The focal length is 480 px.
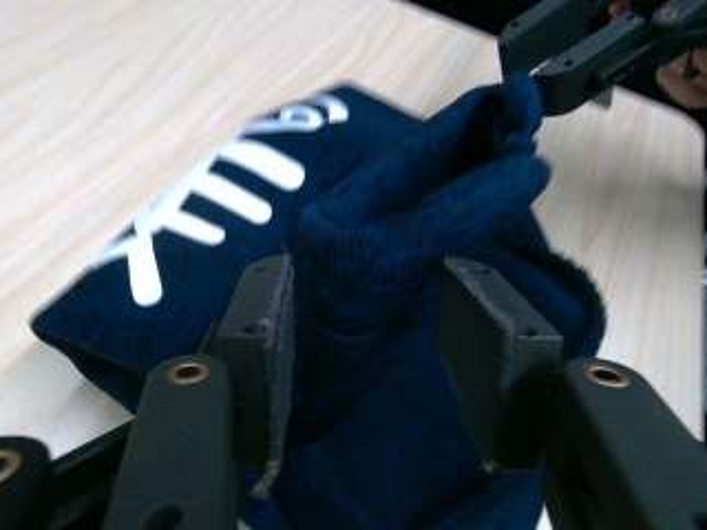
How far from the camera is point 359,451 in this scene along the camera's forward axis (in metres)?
0.182

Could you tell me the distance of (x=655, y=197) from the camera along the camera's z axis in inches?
12.69

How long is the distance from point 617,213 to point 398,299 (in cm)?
23.6

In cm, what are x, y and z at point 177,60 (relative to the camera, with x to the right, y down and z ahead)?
(-11.8, -13.7, 31.5)

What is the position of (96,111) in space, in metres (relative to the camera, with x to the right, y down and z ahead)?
(-0.150, -0.090, 0.270)

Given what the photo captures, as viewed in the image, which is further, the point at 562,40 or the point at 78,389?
the point at 562,40

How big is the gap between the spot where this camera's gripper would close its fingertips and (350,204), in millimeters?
34

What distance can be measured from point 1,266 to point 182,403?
19.2 cm

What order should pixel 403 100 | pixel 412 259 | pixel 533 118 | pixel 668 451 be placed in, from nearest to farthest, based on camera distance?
pixel 668 451 < pixel 412 259 < pixel 533 118 < pixel 403 100

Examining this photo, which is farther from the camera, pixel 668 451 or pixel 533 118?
pixel 533 118

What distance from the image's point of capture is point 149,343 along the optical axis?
0.145 metres

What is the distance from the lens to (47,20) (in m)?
0.314

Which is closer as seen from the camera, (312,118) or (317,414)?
(317,414)

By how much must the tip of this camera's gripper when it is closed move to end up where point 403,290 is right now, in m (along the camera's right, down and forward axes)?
(0.010, -0.001, 0.010)

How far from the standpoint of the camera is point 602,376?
0.071 m

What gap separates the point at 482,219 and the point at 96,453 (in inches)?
3.87

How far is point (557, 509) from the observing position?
0.068m

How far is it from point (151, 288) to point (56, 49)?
0.789ft

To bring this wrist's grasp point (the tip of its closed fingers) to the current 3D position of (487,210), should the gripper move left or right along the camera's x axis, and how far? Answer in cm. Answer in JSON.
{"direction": "right", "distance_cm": 3.2}

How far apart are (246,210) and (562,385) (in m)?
0.133

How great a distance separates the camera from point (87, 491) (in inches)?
2.39

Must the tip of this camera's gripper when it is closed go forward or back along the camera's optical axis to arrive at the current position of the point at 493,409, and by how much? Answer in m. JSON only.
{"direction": "back", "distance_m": 0.035}

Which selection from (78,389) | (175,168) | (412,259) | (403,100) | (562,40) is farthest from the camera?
(403,100)

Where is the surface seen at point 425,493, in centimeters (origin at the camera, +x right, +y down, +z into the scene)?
(2.6, 8.5, 17.9)

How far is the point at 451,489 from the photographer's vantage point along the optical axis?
18.1 centimetres

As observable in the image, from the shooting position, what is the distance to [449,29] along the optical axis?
16.21 inches
